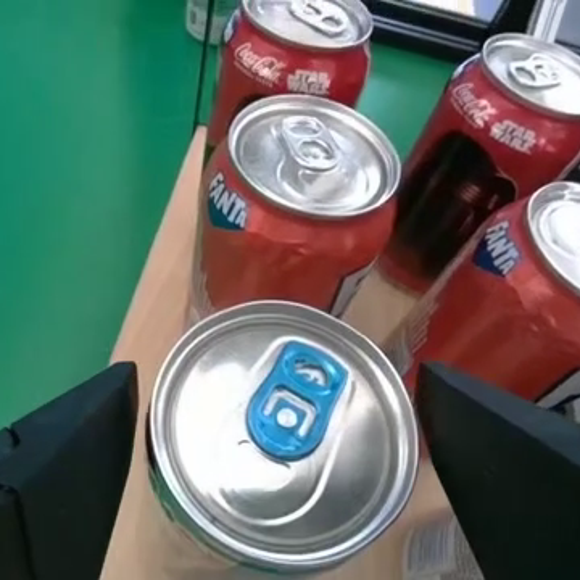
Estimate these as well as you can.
[INFO] claw tip to the board at <153, 323> distance: 15.9 cm
